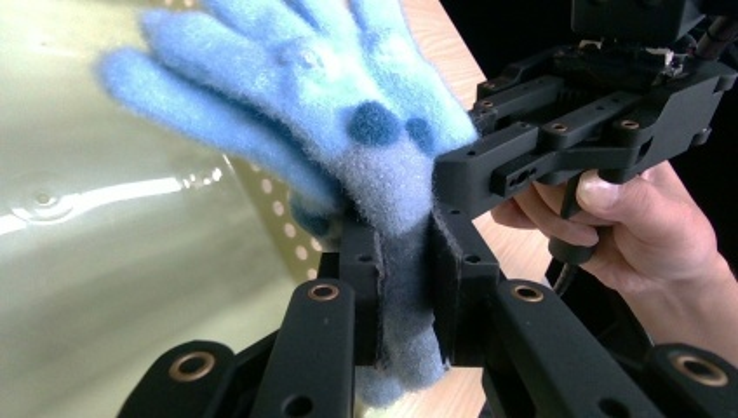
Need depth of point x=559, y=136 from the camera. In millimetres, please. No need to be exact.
127
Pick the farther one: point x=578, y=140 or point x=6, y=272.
point x=6, y=272
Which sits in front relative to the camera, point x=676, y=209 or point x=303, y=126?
point x=303, y=126
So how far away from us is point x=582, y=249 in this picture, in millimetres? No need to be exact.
215
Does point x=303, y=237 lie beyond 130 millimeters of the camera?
Yep
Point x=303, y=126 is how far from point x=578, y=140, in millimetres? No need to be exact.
101
